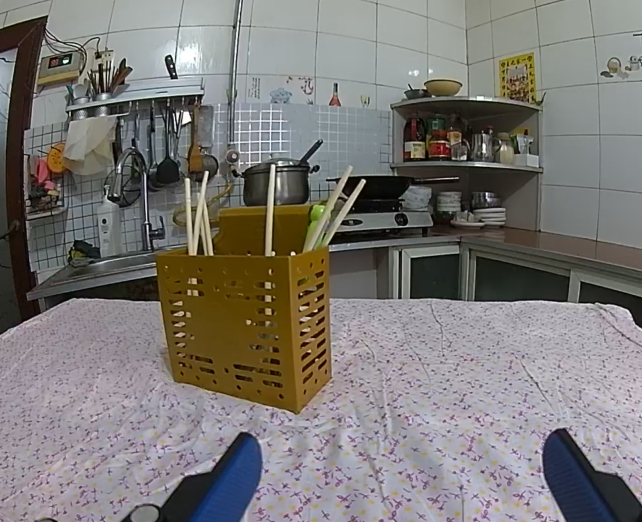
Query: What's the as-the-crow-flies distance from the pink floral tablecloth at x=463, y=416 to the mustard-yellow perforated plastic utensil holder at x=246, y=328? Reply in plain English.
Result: They're about 192 mm apart.
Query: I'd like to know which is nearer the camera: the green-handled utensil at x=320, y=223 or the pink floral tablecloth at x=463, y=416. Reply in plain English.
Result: The pink floral tablecloth is in front.
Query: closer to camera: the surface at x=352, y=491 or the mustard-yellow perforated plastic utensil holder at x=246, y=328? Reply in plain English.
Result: The nearer one is the surface at x=352, y=491.
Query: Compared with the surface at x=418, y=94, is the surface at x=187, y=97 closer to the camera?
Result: yes
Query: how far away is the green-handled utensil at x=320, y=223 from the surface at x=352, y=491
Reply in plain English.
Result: ~230 mm
